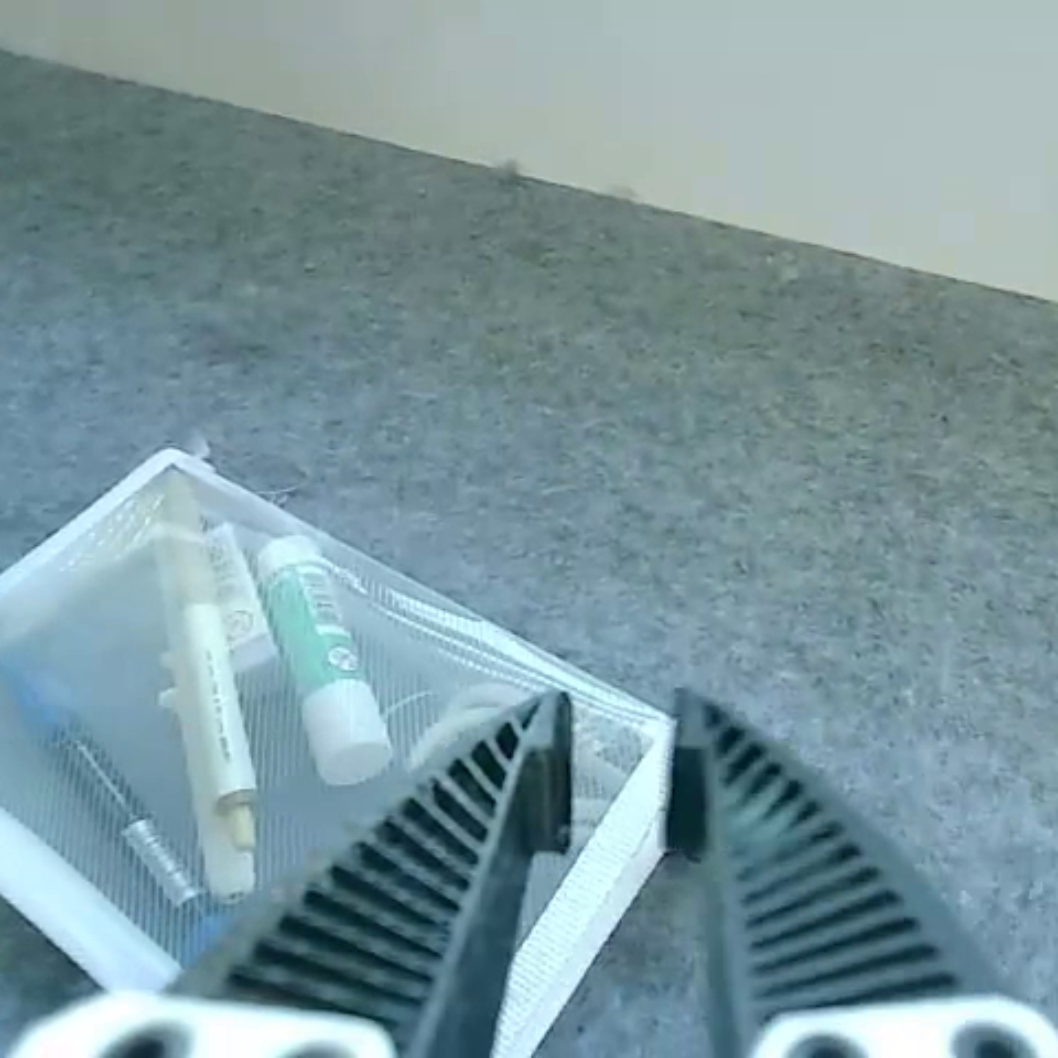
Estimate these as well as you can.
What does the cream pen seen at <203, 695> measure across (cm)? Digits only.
2.0
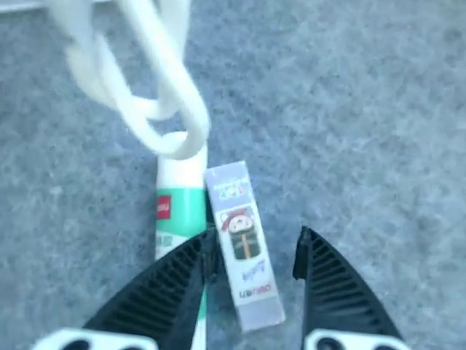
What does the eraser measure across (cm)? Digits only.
1.7
